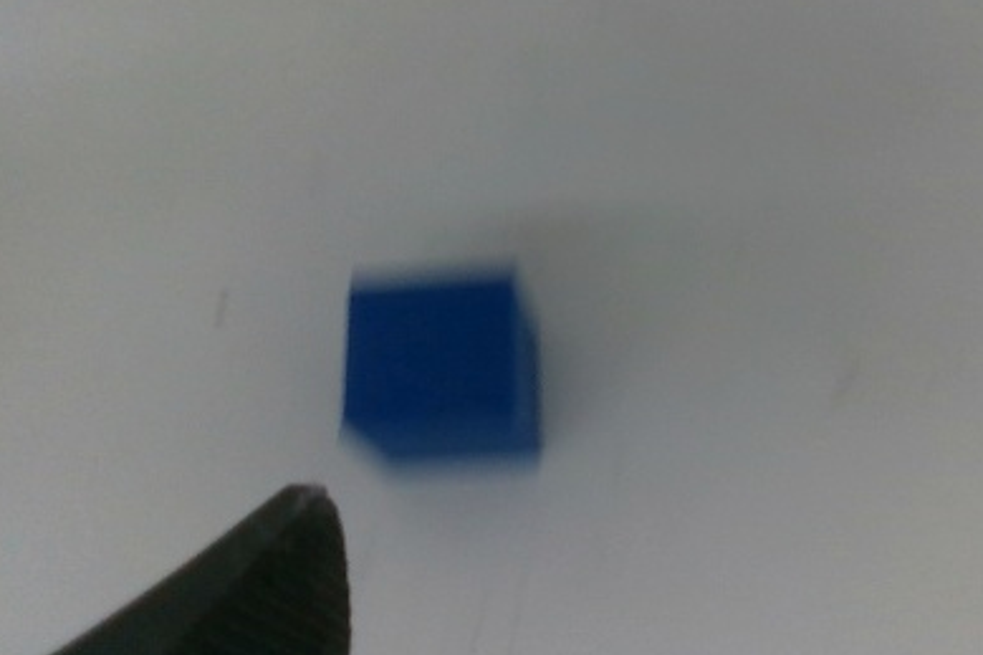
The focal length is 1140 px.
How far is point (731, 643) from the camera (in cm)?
33.7
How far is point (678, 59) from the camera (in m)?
0.427
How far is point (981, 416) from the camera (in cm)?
36.0
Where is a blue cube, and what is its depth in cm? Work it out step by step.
Position in the image: (440, 390)
Edge pixels: (436, 279), (444, 458)
Span in pixels = √((444 − 436)² + (458 − 279)²) = 179 px
Actual span ≈ 5.5 cm
Depth = focal length × actual span / span in pixels = 1140 × 5.5 / 179 = 35.0 cm
